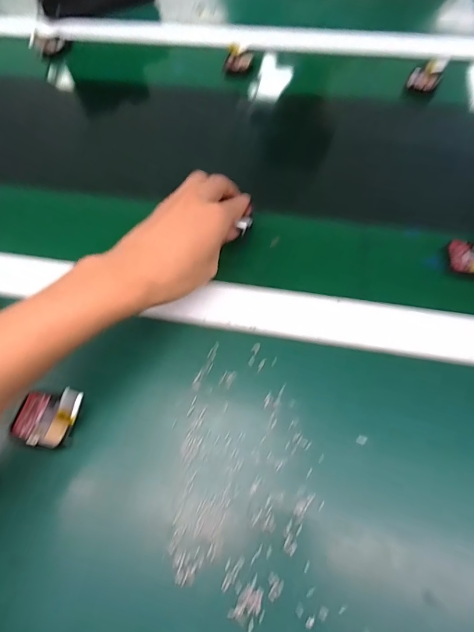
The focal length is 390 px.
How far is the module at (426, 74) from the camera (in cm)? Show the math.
Edge pixels: (405, 90), (447, 60)
True size ≈ 6.4 cm
Size in the image = √((447 − 405)² + (90 − 60)²) = 52 px
Depth = focal length × true size / size in the image = 390 × 6.4 / 52 = 48.0 cm
